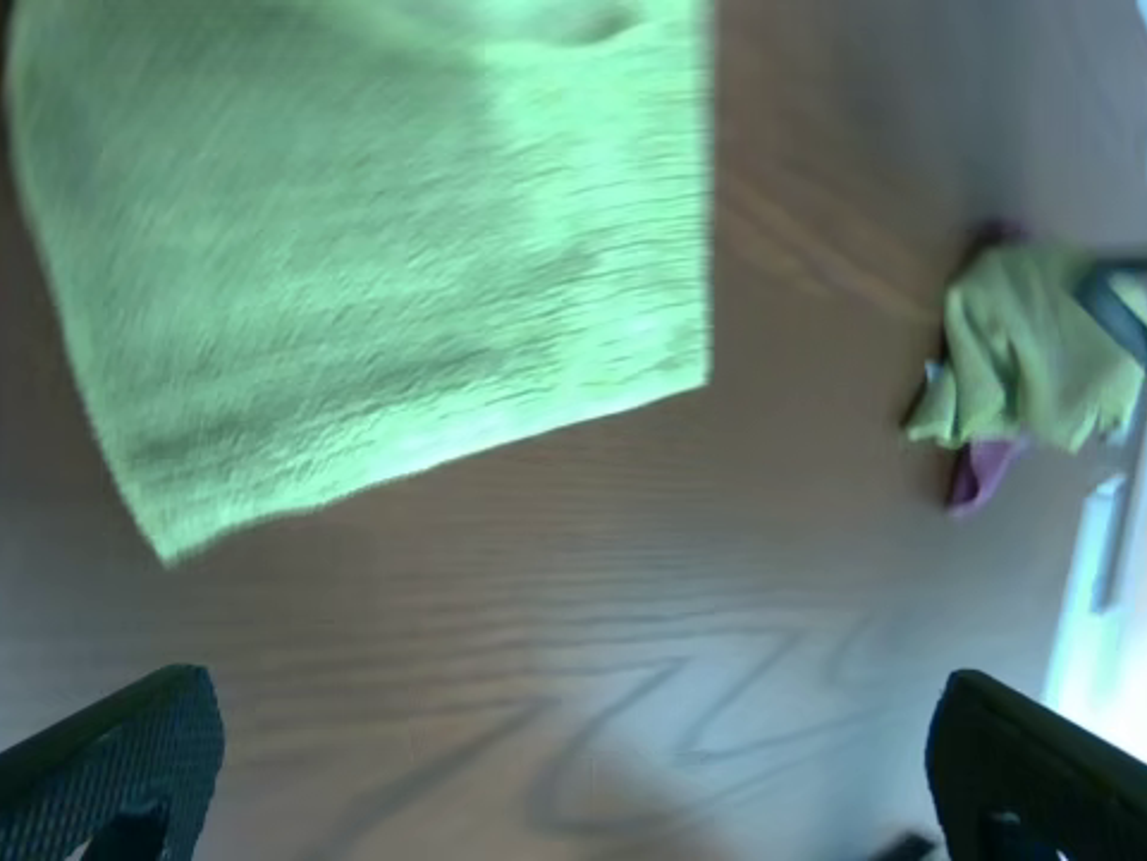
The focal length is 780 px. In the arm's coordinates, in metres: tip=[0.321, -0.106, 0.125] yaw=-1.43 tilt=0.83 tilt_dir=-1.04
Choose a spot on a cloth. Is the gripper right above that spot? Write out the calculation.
Cloth: at (366, 192)
Where the gripper would land: (173, 500)
Offset right in the picture ~ 0.052 m
Offset up in the picture ~ 0.076 m
Picture right, in the arm's axes = (cos(yaw), sin(yaw)) = (cos(-1.43), sin(-1.43)) = (0.140, -0.990)
Picture up, in the arm's axes = (-sin(yaw), cos(yaw)) = (0.990, 0.140)
Move = offset right * picture right + offset up * picture up = 0.052 * (0.140, -0.990) + 0.076 * (0.990, 0.140) = (0.083, -0.041) m
New position = tip + move = (0.321, -0.106) + (0.083, -0.041) = (0.404, -0.147) m
Distance to move = sqrt(0.083**2 + (-0.041)**2) = 0.093 m
Lined up (within 0.02 m)? 0.093 >= 0.02, so no
